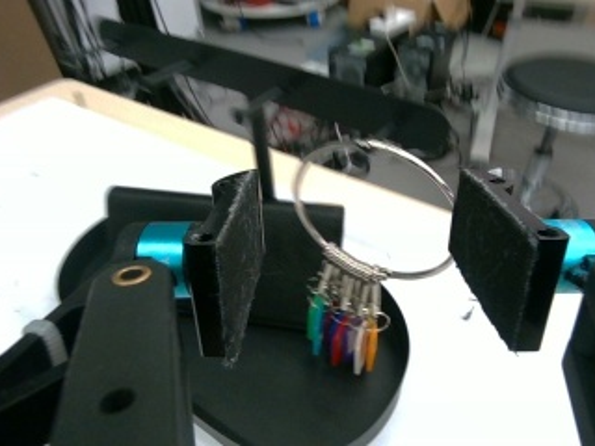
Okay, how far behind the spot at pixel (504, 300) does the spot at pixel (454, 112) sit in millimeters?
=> I'd say 1766 mm.
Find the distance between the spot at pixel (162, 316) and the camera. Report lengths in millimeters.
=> The depth is 64 mm.
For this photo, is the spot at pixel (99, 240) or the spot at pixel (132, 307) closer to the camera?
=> That would be the spot at pixel (132, 307).
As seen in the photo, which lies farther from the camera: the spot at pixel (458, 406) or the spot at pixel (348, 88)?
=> Farther: the spot at pixel (458, 406)
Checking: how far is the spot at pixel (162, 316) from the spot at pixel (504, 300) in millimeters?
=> They're about 68 mm apart.
